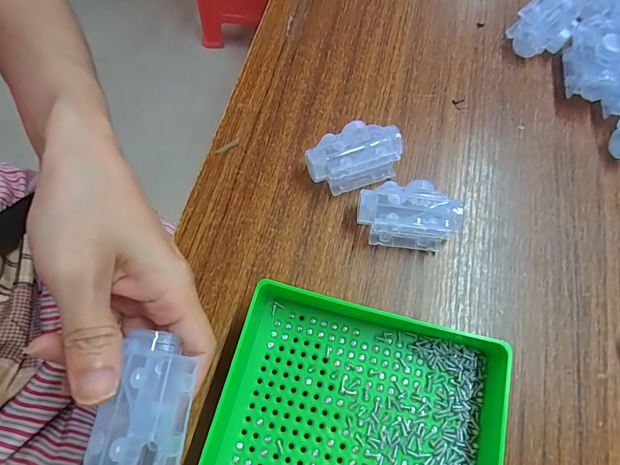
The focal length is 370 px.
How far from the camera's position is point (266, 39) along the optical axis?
341mm

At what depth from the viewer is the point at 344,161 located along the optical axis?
259 mm

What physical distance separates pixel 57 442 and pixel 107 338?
23.8 centimetres

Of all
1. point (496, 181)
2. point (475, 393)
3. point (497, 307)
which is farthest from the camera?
point (496, 181)

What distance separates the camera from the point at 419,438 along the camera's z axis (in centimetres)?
21.1

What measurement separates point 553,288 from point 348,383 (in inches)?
6.17

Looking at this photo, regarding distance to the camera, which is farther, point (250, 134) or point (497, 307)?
point (250, 134)

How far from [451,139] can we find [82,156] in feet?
0.825

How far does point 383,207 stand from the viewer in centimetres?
25.1

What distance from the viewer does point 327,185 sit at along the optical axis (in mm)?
282

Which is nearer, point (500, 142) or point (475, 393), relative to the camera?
point (475, 393)

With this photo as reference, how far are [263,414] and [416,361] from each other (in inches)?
3.81

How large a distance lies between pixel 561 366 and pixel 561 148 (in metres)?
0.168

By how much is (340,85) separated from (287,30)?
79 mm

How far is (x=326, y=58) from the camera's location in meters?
0.329

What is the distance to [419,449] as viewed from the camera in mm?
209

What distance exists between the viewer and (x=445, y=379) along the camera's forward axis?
0.222 metres

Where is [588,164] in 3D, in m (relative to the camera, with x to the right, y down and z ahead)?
(0.221, -0.054, 0.285)

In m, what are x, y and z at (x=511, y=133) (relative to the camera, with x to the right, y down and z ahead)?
(0.164, -0.081, 0.296)

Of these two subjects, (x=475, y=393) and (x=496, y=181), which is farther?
(x=496, y=181)

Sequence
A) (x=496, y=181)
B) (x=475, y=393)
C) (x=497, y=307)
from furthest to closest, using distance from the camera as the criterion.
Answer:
(x=496, y=181)
(x=497, y=307)
(x=475, y=393)

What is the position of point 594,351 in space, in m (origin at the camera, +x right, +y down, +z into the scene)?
(0.187, 0.078, 0.236)

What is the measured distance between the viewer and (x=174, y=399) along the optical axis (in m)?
0.182
